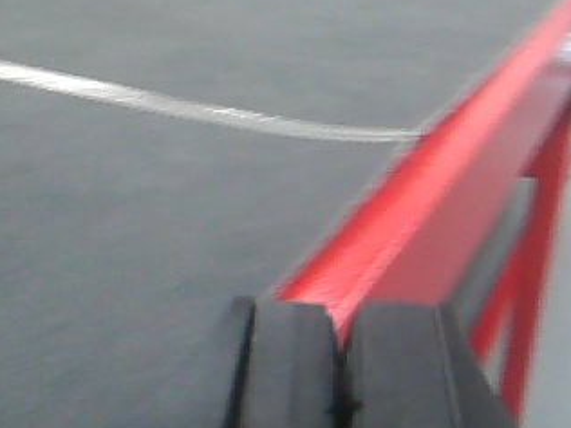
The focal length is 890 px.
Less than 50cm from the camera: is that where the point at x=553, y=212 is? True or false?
false
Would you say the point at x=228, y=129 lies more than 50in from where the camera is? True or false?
false
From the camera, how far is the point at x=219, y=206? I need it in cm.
It's 45.7cm away.
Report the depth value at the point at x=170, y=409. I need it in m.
Close to 0.095m.
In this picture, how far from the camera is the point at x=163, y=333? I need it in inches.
I'd estimate 13.9in.
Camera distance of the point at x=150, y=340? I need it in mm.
The depth is 348mm.
